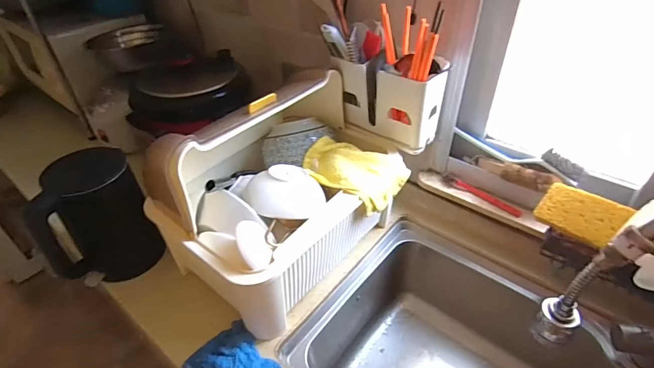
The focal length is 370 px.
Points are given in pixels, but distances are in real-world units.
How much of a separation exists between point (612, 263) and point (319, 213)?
38.3 centimetres

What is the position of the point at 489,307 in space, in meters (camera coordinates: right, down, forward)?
(0.378, 0.288, 0.860)

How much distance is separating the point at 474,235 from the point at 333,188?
1.240 feet

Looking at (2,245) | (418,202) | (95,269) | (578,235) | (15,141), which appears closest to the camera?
(578,235)

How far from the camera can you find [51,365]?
52.94 inches

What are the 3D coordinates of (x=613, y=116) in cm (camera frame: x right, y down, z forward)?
(51.9, -12.2, 67.1)

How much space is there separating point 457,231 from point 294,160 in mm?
419

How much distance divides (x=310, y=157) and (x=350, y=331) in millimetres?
427

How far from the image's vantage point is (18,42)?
124.6 cm

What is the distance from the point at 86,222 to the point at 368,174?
1.725ft

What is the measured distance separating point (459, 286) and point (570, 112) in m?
0.455

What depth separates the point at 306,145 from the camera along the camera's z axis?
2.407ft

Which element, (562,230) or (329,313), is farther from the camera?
(329,313)

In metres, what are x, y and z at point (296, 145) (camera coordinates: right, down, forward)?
(-0.062, -0.077, 0.736)

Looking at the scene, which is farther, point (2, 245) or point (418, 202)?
point (2, 245)

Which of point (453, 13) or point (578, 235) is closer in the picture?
point (578, 235)

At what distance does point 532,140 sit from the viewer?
2.628 feet

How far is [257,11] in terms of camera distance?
0.945m

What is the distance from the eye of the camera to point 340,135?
82.2cm

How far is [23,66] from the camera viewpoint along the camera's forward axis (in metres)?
1.306

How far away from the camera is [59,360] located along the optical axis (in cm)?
135.5

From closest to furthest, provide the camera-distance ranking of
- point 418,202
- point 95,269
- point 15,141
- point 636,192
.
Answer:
point 636,192
point 95,269
point 418,202
point 15,141

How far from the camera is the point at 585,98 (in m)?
0.701
